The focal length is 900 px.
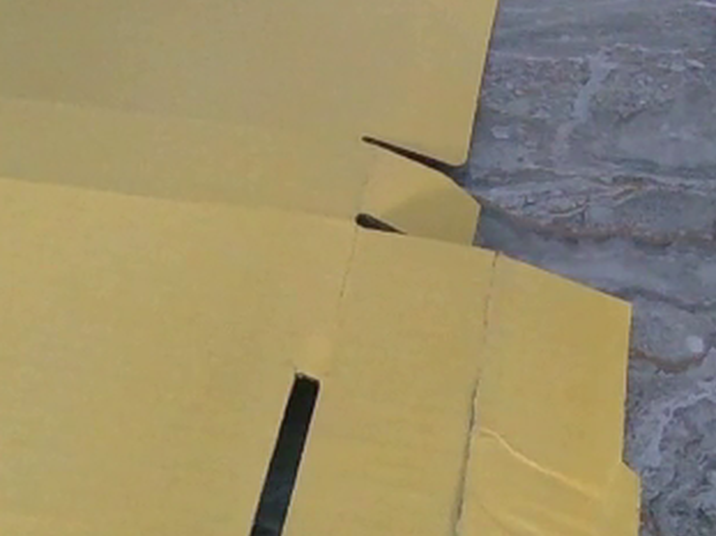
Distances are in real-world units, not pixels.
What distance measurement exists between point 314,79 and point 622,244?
9.6 centimetres

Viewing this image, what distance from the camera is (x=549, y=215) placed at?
0.771ft

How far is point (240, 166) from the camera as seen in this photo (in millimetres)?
212

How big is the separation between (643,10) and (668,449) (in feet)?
0.586

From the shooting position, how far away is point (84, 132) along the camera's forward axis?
0.220 meters

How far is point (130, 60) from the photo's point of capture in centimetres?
25.9

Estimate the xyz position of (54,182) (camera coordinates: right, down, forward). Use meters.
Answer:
(-0.067, -0.018, 0.205)

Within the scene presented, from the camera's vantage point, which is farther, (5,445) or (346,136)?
(346,136)

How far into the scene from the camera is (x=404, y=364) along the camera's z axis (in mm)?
177

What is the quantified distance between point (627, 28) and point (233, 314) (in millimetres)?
186

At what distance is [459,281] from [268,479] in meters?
0.060

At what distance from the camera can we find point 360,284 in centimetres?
18.8

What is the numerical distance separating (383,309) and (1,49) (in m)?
0.145

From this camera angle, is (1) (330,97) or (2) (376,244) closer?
(2) (376,244)

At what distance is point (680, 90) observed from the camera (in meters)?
0.275

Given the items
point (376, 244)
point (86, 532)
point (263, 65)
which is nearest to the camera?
point (86, 532)

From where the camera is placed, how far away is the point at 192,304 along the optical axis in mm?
182

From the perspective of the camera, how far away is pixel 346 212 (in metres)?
0.204

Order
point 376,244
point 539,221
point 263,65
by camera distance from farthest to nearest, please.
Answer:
point 263,65 > point 539,221 > point 376,244

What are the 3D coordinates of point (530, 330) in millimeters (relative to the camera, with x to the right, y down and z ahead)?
(36, 13, 187)

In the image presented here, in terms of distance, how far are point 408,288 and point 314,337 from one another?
0.023 m

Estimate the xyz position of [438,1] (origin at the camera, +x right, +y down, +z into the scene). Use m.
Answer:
(0.026, -0.085, 0.295)
